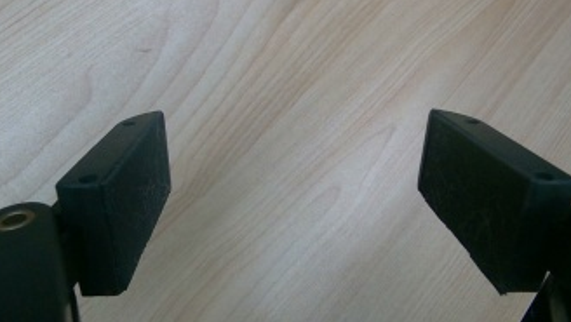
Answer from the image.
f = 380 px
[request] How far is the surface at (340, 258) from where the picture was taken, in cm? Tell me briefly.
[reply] The surface at (340, 258) appears at a camera distance of 19.8 cm.
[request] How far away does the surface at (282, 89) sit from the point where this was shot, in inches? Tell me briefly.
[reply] The distance between the lens and the surface at (282, 89) is 8.0 in.
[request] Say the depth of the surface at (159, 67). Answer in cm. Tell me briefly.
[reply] Relative to the camera, the surface at (159, 67) sits at a depth of 19.0 cm.
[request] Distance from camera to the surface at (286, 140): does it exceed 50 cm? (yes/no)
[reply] no
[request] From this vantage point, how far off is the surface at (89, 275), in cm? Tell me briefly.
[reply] The z-distance from the camera to the surface at (89, 275) is 7.7 cm.
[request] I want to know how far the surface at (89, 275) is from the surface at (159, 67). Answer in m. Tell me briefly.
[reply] As the crow flies, the surface at (89, 275) to the surface at (159, 67) is 0.136 m.
